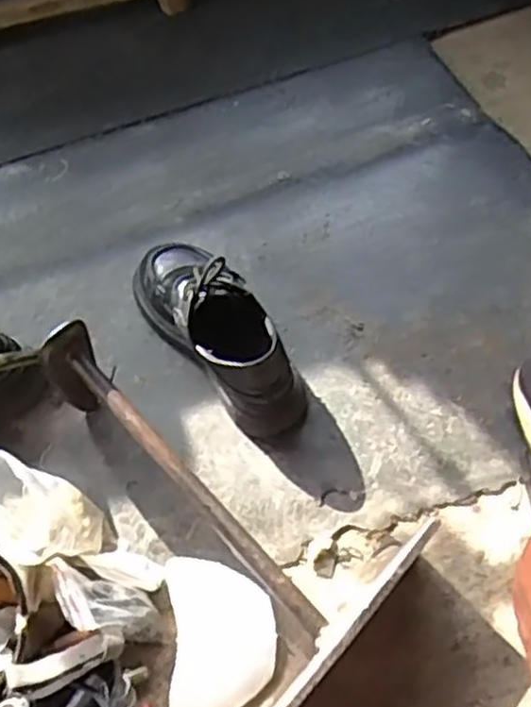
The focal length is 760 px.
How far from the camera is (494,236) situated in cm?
81.3

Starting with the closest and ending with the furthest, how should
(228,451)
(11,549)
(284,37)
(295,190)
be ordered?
(11,549) < (228,451) < (295,190) < (284,37)

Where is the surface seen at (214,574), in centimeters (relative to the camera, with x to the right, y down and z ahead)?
(-4.7, 19.9, 68.9)

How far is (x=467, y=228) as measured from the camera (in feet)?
2.70

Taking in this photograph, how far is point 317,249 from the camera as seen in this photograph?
2.753ft

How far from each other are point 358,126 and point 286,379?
0.34m

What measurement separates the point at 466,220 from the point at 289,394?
27.9 cm

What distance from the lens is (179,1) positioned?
37.58 inches

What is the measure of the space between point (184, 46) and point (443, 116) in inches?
14.83

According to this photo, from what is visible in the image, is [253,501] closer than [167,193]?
Yes

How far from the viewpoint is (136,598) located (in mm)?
654

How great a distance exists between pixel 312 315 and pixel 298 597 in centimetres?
30.0

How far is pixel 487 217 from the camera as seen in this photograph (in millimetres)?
824

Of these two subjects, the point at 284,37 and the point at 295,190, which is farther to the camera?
the point at 284,37

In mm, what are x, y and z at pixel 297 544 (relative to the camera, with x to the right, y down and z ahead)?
(28, 175, 706)

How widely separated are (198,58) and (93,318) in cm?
43.8

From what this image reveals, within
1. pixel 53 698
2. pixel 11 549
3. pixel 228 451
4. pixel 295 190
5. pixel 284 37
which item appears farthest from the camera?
pixel 284 37

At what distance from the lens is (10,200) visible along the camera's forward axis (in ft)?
2.94

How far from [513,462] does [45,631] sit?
0.45m

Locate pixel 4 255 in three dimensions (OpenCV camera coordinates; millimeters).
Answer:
(-304, -114, 868)

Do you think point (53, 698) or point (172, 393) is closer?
point (53, 698)

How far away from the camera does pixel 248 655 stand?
65.1 centimetres

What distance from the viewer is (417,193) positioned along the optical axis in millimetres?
841
